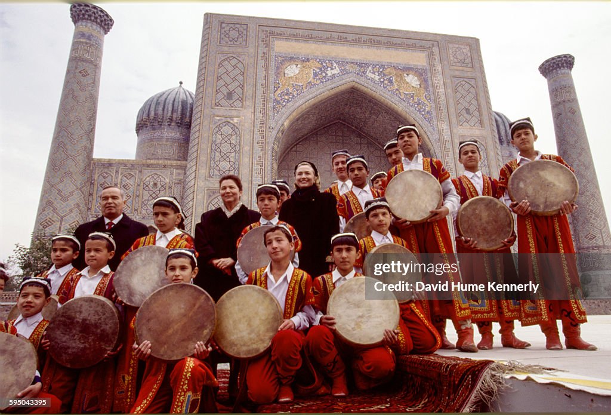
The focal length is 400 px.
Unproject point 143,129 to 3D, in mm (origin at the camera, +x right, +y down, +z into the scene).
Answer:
(-4826, -2311, 11953)

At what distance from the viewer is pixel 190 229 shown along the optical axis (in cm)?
798

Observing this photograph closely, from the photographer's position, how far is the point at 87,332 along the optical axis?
77.2 inches

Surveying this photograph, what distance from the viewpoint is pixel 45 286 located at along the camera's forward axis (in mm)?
2225

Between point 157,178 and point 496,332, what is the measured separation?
7.51 metres

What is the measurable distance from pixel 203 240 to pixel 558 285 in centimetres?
239

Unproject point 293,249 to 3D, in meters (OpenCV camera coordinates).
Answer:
(-0.07, 0.26, 2.45)

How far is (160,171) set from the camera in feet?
30.1

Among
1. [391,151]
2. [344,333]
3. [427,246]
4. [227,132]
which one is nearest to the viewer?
[344,333]

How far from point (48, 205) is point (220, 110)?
405cm

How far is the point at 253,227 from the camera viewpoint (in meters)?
2.63

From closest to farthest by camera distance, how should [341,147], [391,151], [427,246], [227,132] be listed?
[427,246]
[391,151]
[227,132]
[341,147]

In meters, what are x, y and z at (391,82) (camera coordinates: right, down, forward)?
(2.08, -3.01, 9.70)

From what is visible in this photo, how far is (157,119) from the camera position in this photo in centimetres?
1180

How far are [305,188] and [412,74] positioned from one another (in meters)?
7.94

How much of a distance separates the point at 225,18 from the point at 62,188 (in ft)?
17.6

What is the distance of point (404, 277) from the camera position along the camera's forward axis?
2.37 m

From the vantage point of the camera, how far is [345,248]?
218cm

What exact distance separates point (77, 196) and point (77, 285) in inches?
283

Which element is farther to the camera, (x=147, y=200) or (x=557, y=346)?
(x=147, y=200)

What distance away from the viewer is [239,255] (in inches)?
99.3

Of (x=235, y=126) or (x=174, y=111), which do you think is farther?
(x=174, y=111)

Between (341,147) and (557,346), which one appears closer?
(557,346)
